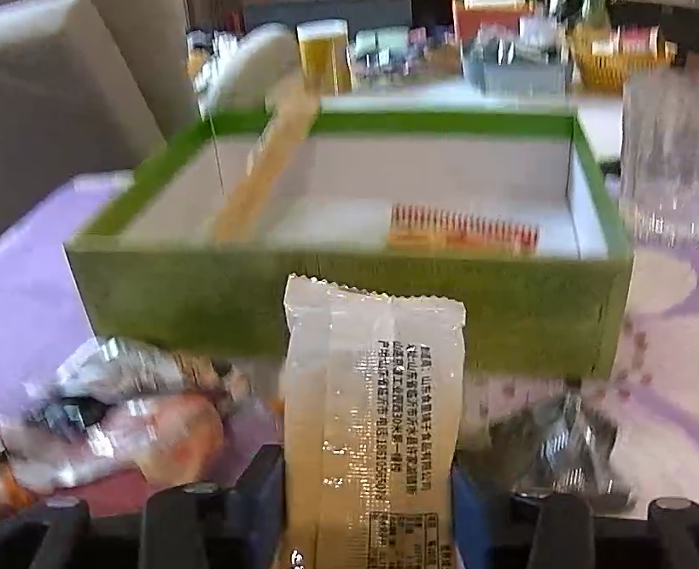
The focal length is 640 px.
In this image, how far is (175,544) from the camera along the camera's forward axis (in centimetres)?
7.5

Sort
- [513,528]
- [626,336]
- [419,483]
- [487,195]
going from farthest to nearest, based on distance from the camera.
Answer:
[487,195], [626,336], [419,483], [513,528]

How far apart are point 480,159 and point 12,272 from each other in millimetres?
351

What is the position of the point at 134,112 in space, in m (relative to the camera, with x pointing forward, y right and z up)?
(0.713, -0.258, 0.207)

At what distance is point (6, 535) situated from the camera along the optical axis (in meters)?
0.072

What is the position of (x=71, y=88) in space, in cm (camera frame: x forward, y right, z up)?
(61.7, -30.0, 21.3)

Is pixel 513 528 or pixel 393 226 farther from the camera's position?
pixel 393 226

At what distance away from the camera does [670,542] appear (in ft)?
0.228

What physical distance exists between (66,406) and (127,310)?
0.073 m

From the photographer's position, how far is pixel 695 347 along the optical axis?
29.5 cm

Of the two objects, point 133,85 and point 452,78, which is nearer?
point 133,85

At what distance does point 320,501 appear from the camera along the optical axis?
0.397 feet

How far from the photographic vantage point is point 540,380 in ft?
0.947

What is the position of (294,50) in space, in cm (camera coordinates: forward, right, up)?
(120.9, -11.0, 46.6)

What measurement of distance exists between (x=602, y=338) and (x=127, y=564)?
0.787 ft

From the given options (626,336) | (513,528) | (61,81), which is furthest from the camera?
(61,81)

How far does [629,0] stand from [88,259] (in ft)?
7.960

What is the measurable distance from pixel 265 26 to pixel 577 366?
7.782ft

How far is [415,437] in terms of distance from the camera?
0.404 ft

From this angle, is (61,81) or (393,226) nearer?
(393,226)

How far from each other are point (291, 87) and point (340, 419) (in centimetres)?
106.0

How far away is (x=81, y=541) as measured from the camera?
0.077 m

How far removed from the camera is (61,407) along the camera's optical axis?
25.5 cm
